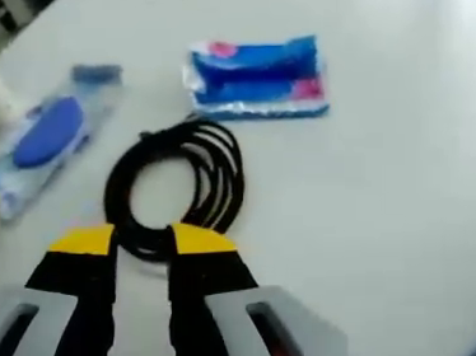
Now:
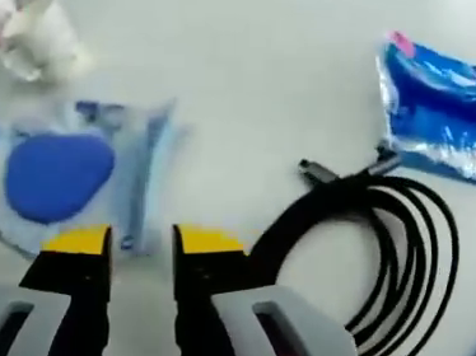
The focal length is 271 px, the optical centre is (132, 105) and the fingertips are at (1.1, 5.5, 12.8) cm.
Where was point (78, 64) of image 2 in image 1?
[12, 111]
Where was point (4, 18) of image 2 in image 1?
out of view
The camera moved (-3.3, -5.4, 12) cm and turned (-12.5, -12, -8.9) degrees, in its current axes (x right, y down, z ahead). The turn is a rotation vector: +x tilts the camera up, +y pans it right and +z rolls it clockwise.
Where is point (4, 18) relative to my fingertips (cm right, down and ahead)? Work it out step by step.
In image 1: out of view, so can't triangulate
Depth by eye ≈ 26.5 cm
Right of the camera ≈ -14.2 cm
Down from the camera ≈ -9.7 cm
Offset = (right, down, depth) − fingertips = (-14.2, -9.7, 26.5) − (1.1, 5.5, 12.8) = (-15.3, -15.2, 13.7) cm
Would the fingertips close on that exact spot? no
